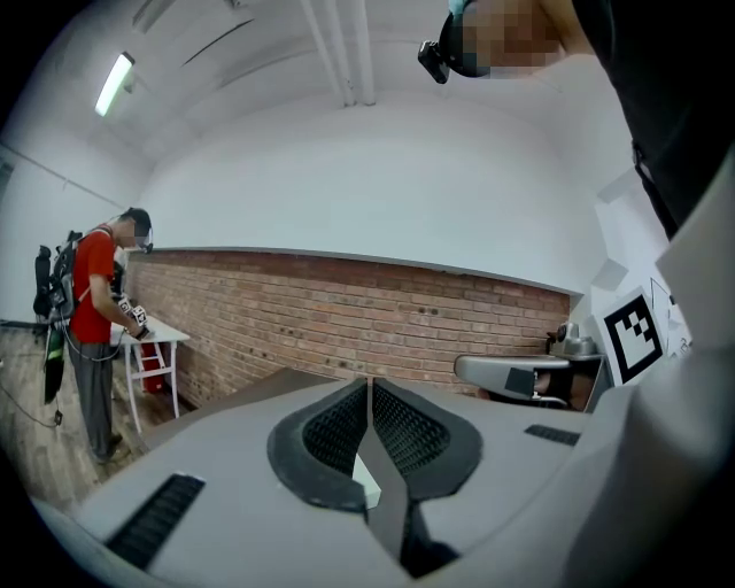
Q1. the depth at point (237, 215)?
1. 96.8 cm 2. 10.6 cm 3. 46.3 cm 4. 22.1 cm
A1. 1. 96.8 cm

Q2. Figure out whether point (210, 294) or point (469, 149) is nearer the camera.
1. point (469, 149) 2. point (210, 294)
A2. 1. point (469, 149)

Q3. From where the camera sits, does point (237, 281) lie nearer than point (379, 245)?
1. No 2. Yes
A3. 1. No

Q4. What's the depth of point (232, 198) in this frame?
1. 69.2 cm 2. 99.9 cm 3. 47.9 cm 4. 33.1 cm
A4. 2. 99.9 cm

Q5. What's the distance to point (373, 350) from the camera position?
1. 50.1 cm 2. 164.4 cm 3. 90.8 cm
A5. 3. 90.8 cm

